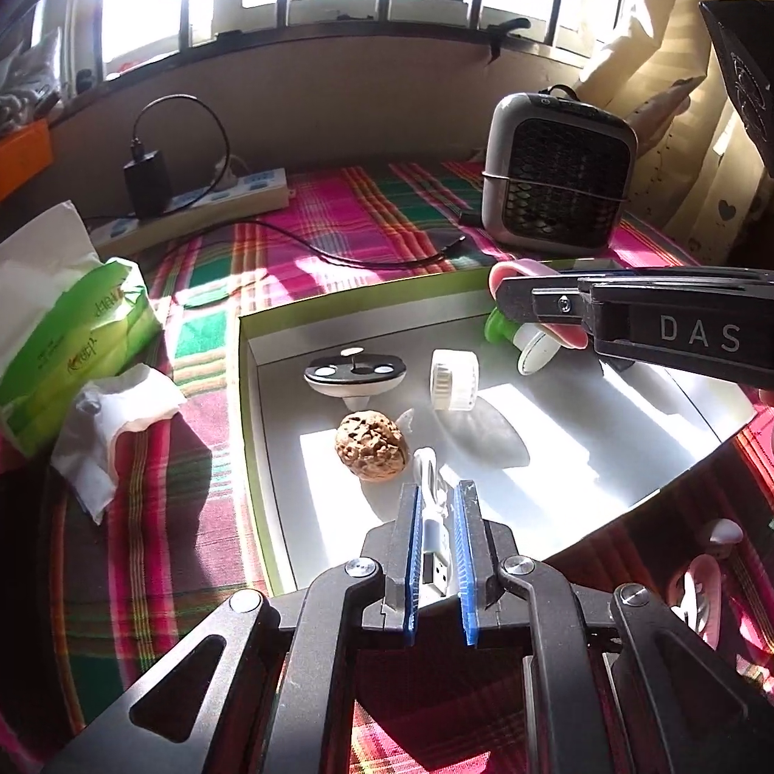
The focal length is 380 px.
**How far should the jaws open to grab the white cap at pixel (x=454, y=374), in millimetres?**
~20 mm

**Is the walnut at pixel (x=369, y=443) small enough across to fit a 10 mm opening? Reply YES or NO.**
NO

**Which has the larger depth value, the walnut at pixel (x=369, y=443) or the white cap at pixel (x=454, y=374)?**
the white cap

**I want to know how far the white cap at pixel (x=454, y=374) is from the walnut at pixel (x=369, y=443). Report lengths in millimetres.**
~48 mm

